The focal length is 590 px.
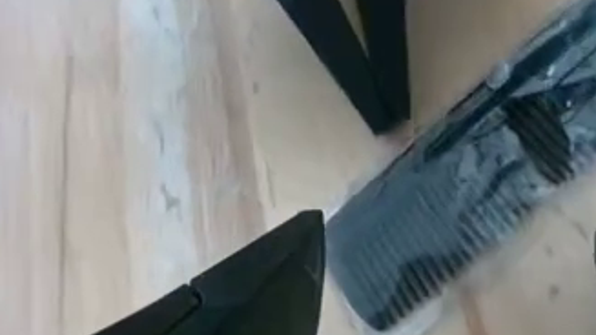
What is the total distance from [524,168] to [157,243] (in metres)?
0.10

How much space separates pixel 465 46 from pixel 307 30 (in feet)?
0.12

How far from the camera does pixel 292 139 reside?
0.520 ft

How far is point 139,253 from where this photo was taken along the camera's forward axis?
0.580 feet

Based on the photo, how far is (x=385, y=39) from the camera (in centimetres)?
13.6

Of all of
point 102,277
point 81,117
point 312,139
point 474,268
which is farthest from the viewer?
point 81,117

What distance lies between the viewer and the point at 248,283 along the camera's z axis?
79mm

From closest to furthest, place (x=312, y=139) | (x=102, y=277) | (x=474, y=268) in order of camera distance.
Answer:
(x=474, y=268)
(x=312, y=139)
(x=102, y=277)

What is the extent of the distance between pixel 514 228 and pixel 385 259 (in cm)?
3.0

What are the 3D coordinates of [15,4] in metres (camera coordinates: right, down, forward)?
(-0.114, -0.067, 0.262)

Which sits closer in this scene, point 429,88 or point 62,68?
point 429,88

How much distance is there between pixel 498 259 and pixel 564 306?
0.02 meters

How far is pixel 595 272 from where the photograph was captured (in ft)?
0.35

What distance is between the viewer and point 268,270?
83 millimetres

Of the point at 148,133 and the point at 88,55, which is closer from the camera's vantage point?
the point at 148,133

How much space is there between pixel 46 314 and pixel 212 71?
0.09m

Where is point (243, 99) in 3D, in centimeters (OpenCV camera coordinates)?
(-1.5, -1.9, 17.3)

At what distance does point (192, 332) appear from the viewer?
0.07 metres

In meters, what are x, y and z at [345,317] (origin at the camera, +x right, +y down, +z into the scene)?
(0.011, 0.033, 0.135)

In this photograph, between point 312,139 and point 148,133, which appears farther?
point 148,133

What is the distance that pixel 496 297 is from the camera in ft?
0.38

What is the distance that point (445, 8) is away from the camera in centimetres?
14.4

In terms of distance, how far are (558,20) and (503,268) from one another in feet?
0.19
